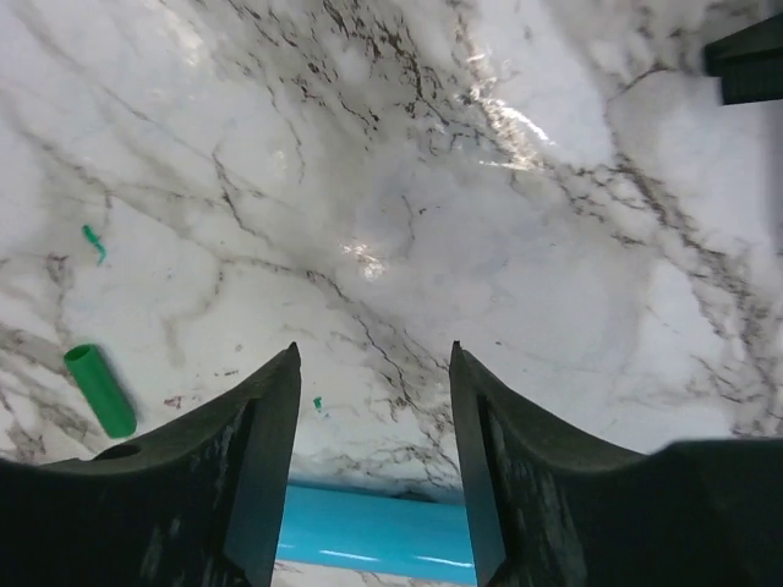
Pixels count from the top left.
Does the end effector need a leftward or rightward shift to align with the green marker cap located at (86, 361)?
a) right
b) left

b)

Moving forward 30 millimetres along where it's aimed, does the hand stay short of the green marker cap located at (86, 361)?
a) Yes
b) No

b)

